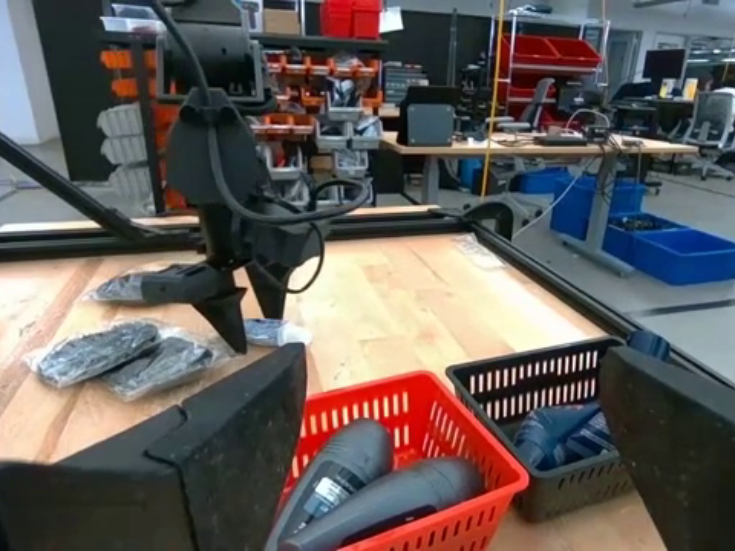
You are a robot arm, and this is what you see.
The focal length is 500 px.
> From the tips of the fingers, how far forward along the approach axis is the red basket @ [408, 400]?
about 180mm
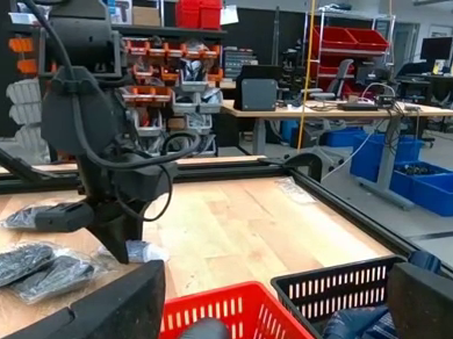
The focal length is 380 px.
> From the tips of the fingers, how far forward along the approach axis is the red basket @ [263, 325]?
about 166mm
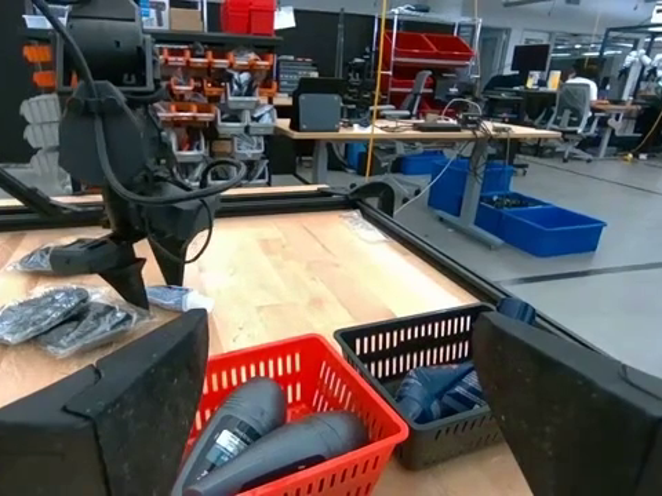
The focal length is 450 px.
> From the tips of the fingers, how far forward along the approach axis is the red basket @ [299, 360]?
about 180mm
